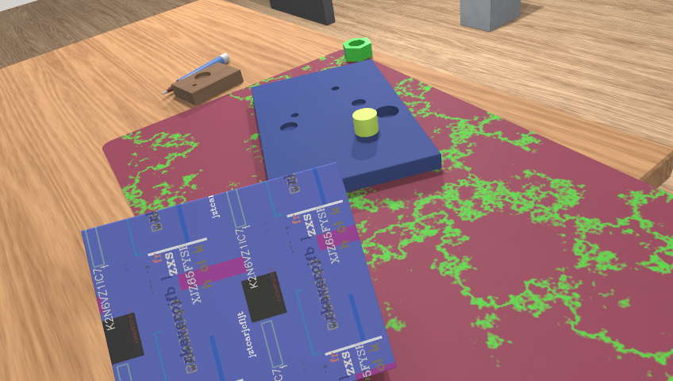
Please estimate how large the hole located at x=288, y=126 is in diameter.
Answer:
Roughly 0.7 inches.
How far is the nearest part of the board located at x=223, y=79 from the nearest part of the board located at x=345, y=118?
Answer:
Roughly 2.0 inches.
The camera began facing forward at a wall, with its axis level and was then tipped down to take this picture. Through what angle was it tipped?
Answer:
Roughly 37°.
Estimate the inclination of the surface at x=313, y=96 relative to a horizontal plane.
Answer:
Roughly 0°.
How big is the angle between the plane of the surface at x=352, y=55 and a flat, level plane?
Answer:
Roughly 90°.
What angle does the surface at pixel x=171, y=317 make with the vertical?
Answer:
Roughly 43°.
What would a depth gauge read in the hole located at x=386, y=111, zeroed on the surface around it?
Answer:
Roughly 0.3 inches.
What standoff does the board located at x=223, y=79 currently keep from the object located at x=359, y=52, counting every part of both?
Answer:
Roughly 5.1 inches.
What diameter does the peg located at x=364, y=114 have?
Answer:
Roughly 0.9 inches.
